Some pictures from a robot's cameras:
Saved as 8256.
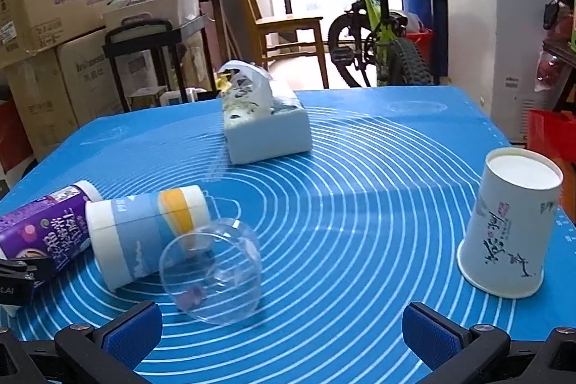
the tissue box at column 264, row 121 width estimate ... 8.4cm.
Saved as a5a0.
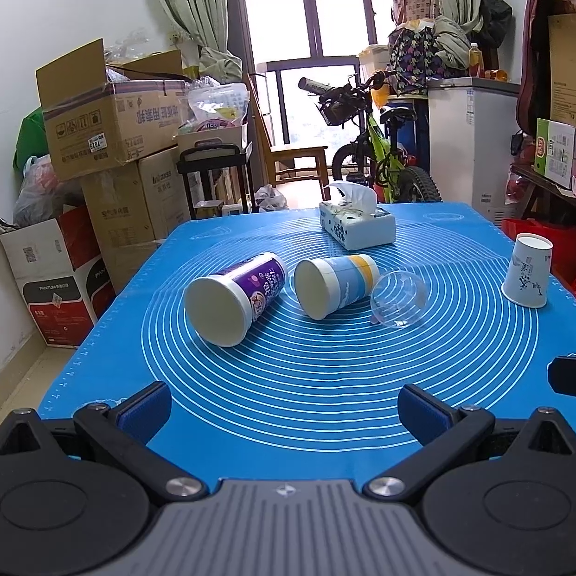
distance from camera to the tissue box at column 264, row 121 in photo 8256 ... 38.1cm.
